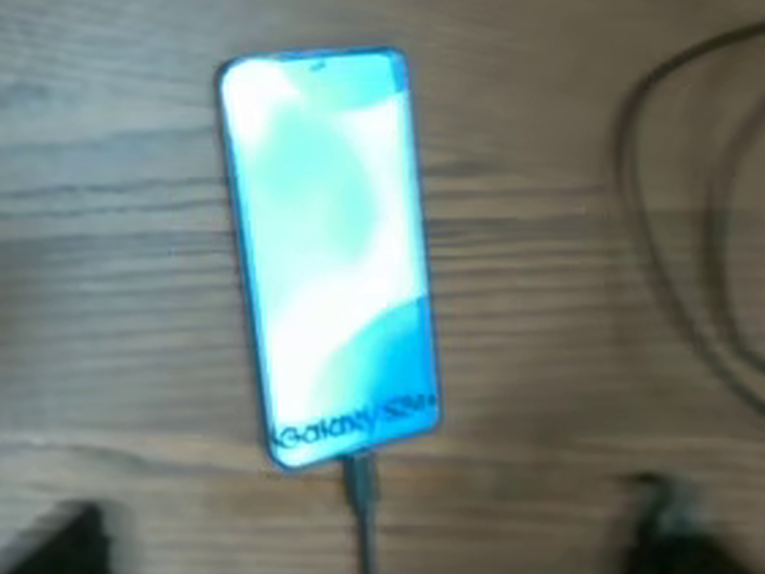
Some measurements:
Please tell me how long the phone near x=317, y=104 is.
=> 157 millimetres
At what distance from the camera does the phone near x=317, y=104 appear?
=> 335 millimetres
